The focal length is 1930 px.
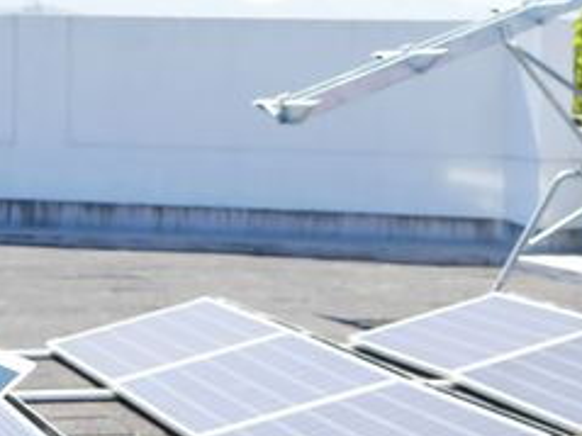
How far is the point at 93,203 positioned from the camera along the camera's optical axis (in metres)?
25.4

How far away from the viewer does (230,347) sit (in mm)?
12173

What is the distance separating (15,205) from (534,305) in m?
13.3

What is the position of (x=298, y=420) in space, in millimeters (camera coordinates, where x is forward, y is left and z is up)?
(10227, -39, -1072)

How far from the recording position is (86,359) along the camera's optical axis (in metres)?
13.1

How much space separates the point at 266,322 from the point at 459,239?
1165 centimetres

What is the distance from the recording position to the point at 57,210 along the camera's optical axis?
2539 cm

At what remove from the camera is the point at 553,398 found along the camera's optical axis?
11.3m

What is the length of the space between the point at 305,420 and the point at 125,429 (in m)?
1.48

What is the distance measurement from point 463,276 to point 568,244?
2641 millimetres

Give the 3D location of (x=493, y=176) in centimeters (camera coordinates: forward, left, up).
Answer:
(2413, -253, 52)

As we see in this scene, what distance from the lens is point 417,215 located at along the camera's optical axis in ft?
80.0

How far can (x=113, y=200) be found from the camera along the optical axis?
25.3 metres

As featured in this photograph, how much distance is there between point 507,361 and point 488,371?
0.61ft

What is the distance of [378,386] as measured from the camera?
10.5m

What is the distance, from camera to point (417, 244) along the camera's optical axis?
78.2 ft

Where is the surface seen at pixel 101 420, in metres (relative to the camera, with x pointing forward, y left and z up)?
(11.57, 1.14, -1.21)
